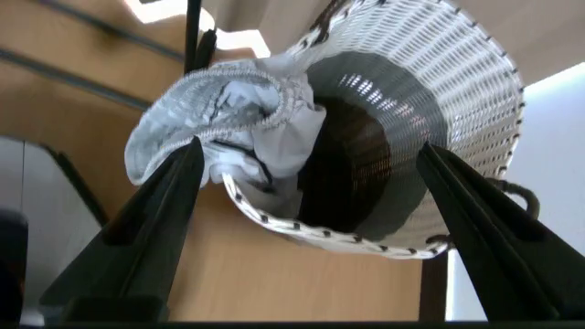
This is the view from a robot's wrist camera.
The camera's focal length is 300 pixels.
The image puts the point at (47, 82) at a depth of 0.603 metres.
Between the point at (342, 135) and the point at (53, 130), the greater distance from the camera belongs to the point at (342, 135).
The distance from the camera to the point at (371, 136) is 0.781 metres.
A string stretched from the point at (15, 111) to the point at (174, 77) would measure 0.307 metres.
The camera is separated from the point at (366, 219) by 0.676 metres.
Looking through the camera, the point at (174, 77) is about 0.687 metres away.
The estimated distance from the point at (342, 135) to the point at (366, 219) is 0.247 metres.
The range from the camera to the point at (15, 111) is 0.579 metres.
